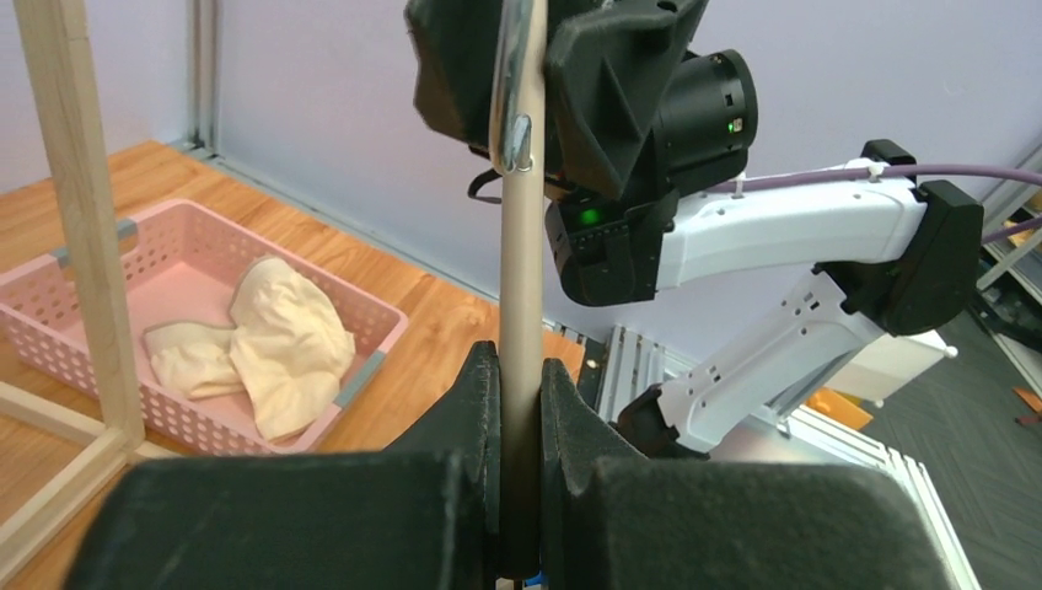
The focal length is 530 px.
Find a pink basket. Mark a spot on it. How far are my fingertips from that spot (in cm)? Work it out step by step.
Where the fingertips would meet: at (527, 366), depth ≈ 14.9 cm
Pink basket: at (189, 258), depth ≈ 61.2 cm
Forward = object depth - fingertip depth = 61.2 - 14.9 = 46.3 cm
Right of the fingertips ≈ -39.6 cm
Down from the fingertips ≈ -6.7 cm
Total distance = sqrt(forward^2 + right^2 + down^2) = sqrt(46.3^2 + (-39.6)^2 + (-6.7)^2) = 61.3 cm
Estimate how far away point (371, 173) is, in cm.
82.0
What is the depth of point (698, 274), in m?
0.35
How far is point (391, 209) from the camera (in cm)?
84.8
